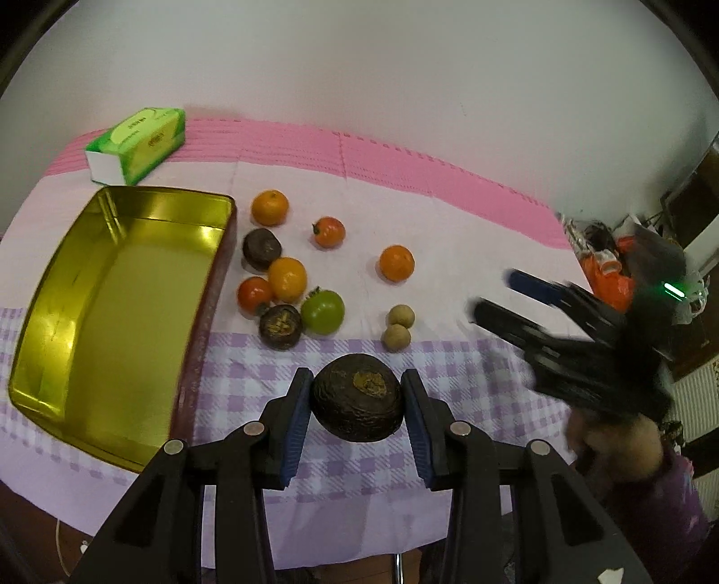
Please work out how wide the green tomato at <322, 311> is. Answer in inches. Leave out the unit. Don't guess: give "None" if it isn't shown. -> 1.4
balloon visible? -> no
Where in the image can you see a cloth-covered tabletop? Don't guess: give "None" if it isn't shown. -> <449, 224>
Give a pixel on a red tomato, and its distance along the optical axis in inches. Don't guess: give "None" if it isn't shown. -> <255, 294>, 8.4 in
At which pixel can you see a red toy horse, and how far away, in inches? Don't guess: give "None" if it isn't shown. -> None
